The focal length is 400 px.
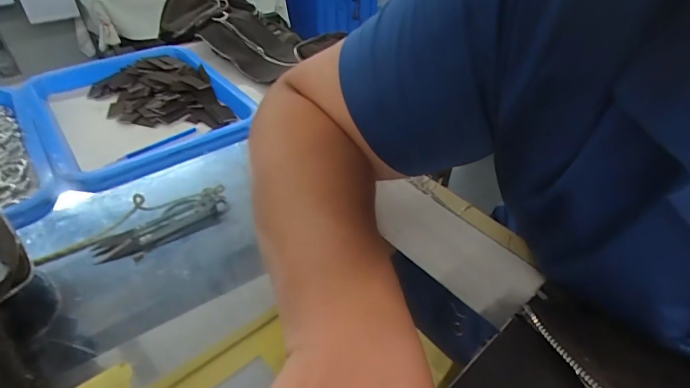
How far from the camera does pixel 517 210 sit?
302 mm

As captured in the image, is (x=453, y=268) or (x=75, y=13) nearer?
(x=453, y=268)

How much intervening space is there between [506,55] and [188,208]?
28.9 centimetres

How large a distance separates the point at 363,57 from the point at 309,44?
0.252 meters

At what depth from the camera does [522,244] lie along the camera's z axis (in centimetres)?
37.6

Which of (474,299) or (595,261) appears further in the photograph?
(474,299)

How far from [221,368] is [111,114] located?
0.400 m

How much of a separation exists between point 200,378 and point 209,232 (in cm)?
13.3

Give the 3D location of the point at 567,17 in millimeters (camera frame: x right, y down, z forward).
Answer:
(109, -86, 198)

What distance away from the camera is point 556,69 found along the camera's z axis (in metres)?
0.207

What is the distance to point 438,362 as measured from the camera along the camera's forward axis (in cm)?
26.5

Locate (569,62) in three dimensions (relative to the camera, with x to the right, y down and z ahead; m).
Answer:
(0.114, -0.066, 0.204)

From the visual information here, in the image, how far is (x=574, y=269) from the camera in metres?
0.290

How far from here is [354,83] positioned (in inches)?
11.83

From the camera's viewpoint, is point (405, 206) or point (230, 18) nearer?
point (405, 206)

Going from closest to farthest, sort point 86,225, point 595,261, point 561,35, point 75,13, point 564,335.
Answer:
point 561,35 → point 595,261 → point 564,335 → point 86,225 → point 75,13

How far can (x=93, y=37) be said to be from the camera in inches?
78.05

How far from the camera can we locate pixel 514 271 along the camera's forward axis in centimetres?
35.1

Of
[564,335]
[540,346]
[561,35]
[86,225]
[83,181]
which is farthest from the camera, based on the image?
[83,181]

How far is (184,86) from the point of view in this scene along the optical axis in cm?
54.4

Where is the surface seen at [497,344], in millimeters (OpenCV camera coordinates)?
(94, 93, 249)

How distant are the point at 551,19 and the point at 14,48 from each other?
2541 mm

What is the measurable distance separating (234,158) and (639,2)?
1.202 feet
